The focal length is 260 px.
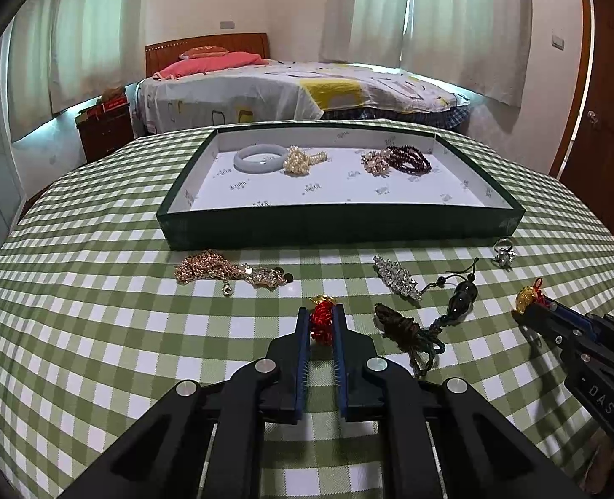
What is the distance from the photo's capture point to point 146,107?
1.414 meters

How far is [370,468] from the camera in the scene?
84 millimetres

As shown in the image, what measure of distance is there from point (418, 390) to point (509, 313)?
0.145m

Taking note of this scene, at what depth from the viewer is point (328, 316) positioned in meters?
0.121

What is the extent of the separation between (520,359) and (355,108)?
0.714 meters

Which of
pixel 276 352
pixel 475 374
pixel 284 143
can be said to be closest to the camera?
pixel 276 352

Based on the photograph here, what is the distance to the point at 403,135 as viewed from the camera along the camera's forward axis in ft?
1.117

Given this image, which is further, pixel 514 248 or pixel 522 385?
pixel 514 248

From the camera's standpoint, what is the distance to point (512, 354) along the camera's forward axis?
0.395 feet

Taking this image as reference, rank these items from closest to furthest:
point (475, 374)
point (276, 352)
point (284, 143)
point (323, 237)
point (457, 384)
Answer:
point (457, 384) < point (276, 352) < point (475, 374) < point (323, 237) < point (284, 143)

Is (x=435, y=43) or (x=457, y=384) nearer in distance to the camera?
(x=457, y=384)

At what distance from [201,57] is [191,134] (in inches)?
76.01

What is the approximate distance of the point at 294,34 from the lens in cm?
194.3

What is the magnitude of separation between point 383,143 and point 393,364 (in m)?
0.344

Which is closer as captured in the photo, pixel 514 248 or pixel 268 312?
pixel 268 312

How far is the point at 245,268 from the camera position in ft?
0.572

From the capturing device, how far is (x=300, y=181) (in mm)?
265

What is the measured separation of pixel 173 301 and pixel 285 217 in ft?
0.311

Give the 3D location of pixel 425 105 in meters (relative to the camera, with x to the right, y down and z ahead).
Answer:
(0.527, -0.652, 0.948)

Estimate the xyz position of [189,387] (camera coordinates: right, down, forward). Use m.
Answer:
(-0.035, 0.040, 0.063)

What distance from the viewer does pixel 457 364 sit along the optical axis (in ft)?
0.398

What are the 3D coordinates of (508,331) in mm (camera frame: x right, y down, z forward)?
(141, 58, 134)
